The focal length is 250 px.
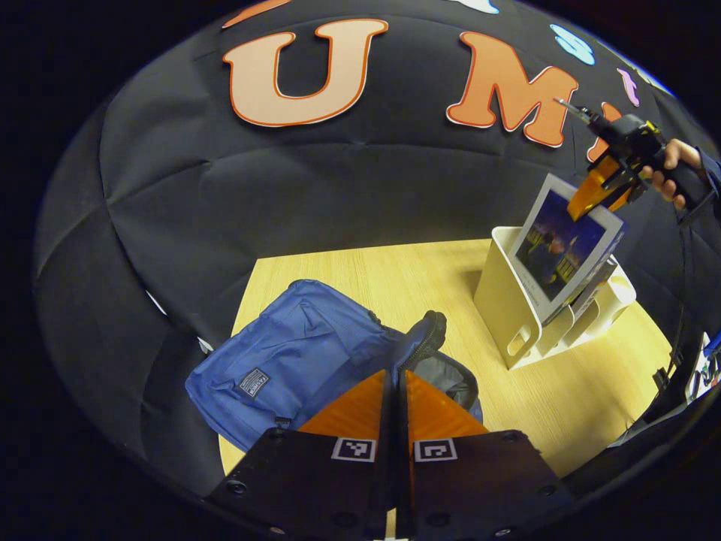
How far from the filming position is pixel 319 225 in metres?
0.599

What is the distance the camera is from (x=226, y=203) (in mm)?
497

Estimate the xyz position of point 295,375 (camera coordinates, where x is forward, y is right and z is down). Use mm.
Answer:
(301, -95, 165)

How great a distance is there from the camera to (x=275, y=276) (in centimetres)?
59.7

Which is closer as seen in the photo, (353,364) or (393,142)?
(353,364)

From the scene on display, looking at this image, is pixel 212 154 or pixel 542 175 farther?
pixel 542 175

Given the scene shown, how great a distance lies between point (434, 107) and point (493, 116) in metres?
0.134

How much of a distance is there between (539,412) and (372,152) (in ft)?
2.110

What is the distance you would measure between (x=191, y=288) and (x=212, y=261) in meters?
0.114

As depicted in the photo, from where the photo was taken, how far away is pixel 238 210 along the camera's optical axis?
52.1cm

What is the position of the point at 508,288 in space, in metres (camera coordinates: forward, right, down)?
(0.352, 0.249, 0.034)

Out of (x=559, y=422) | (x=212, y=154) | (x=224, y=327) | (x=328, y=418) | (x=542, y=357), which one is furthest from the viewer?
(x=224, y=327)

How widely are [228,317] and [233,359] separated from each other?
43.9cm

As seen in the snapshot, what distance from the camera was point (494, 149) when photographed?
423 millimetres

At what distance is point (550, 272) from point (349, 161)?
0.449m

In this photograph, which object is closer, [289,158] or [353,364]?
[353,364]

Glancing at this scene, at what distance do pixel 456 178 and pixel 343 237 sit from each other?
334mm

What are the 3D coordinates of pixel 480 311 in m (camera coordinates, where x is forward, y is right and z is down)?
(0.457, 0.252, 0.099)

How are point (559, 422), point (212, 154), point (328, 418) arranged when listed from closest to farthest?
point (328, 418), point (559, 422), point (212, 154)

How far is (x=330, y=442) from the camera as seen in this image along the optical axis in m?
0.062

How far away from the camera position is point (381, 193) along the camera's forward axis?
53.4 cm

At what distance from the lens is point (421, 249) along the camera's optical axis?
65.4cm

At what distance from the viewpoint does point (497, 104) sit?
0.319 m
